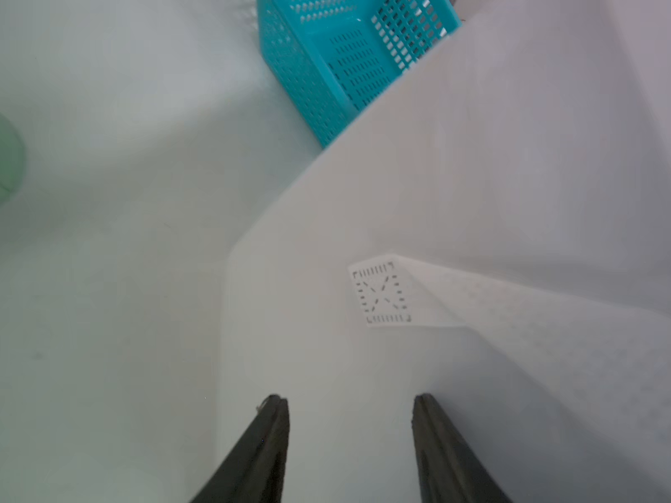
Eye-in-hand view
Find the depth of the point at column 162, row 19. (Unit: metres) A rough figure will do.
Its depth is about 0.30 m.

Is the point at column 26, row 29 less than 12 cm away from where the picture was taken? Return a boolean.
false

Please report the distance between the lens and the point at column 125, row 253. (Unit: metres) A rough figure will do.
Around 0.25 m.

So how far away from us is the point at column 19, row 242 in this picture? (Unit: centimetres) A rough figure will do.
Roughly 23 cm.

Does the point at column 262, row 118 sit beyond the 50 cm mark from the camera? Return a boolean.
false

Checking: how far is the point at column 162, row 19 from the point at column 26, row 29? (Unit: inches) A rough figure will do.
About 4 in.

